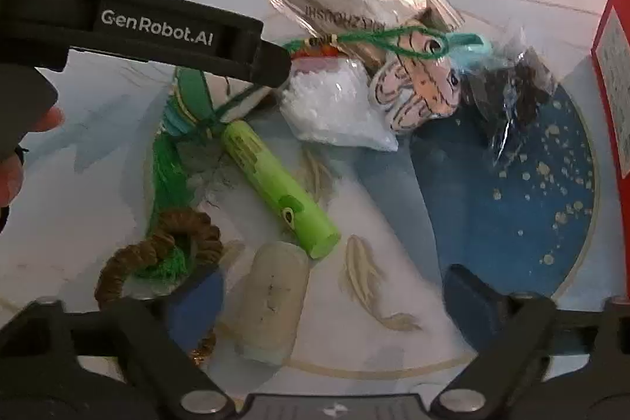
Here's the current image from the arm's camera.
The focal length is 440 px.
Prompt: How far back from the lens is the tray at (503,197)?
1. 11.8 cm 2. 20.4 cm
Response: 2.

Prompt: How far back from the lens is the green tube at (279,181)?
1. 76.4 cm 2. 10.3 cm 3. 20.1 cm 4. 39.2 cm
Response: 3.

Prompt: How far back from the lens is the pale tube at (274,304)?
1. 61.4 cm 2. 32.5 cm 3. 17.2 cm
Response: 3.

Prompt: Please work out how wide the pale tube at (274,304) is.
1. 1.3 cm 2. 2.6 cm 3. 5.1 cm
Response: 2.

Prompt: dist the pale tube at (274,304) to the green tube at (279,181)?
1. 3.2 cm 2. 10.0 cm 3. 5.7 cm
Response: 3.

